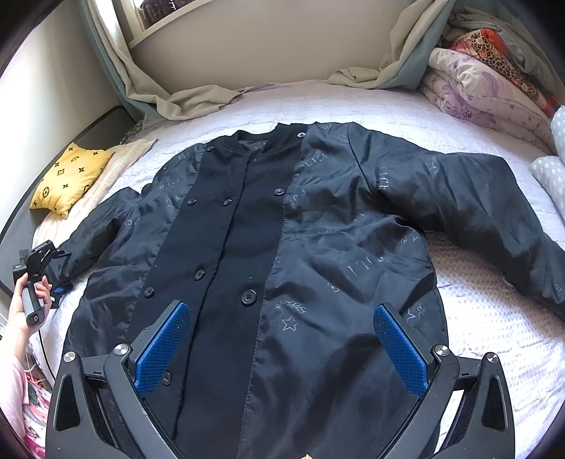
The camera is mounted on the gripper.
depth from camera for pixel (311, 317) ~16.1 centimetres
distance camera pixel (336, 157) ~29.0 centimetres
Could you estimate how far pixel (342, 294) is from the camera? ~16.4 centimetres
Give the depth of pixel (298, 186) relative to the camera. ~28.1 centimetres
